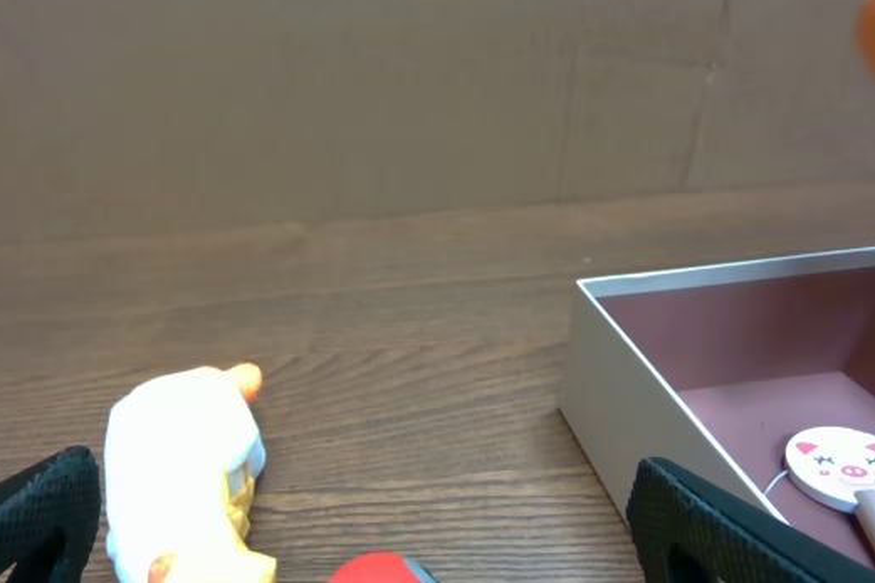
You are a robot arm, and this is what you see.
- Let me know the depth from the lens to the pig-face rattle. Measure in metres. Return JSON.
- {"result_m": 0.275}
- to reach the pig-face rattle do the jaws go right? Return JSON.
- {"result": true}
